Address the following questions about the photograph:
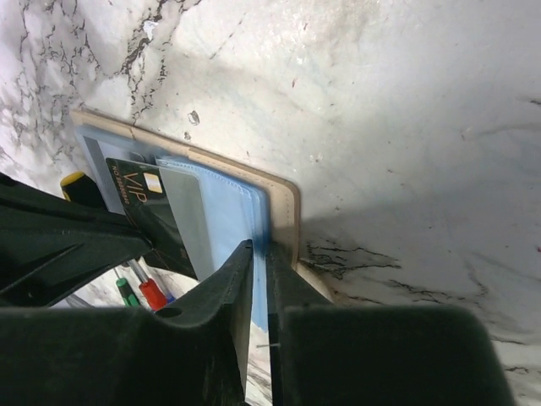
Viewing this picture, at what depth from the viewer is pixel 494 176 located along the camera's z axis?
82mm

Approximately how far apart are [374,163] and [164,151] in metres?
0.11

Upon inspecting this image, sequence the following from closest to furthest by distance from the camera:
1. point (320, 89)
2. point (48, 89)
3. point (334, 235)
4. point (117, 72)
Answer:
point (320, 89), point (334, 235), point (117, 72), point (48, 89)

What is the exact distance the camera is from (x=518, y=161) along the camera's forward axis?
0.08 metres

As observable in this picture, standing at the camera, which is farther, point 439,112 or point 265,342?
point 265,342

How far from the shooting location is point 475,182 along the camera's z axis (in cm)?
8.6

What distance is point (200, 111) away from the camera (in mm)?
137

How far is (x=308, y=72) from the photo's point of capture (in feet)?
0.32

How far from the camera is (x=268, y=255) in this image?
132 millimetres

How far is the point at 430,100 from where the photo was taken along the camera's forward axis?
0.269 feet

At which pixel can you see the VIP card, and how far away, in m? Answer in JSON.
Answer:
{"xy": [135, 182], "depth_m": 0.174}

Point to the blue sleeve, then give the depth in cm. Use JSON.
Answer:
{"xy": [228, 211], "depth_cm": 15.4}

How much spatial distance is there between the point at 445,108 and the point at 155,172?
5.15 inches

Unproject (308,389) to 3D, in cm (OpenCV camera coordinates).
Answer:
(0.3, 1.7, 3.0)

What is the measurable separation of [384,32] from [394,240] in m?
0.06

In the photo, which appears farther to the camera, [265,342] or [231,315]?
[265,342]

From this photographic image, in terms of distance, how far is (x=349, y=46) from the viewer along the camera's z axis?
0.286 feet

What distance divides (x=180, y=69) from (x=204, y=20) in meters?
0.03

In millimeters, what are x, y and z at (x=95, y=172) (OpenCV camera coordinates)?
(-115, -21, 213)
